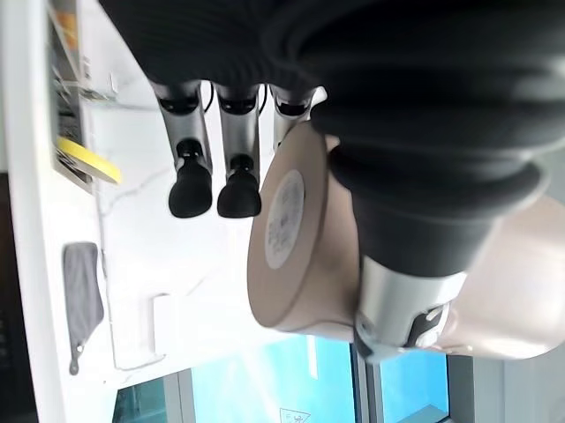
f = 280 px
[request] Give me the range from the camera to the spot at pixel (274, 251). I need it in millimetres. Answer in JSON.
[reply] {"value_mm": 121}
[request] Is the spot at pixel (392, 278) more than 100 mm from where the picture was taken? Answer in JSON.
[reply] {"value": false}
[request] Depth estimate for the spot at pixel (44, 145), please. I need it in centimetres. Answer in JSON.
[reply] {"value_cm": 49.9}
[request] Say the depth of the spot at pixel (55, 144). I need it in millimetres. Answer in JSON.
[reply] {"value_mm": 551}
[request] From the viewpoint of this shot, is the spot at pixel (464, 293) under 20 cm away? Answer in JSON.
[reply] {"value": true}
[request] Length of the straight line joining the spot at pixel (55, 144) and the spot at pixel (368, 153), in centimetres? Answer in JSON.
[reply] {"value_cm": 70.5}
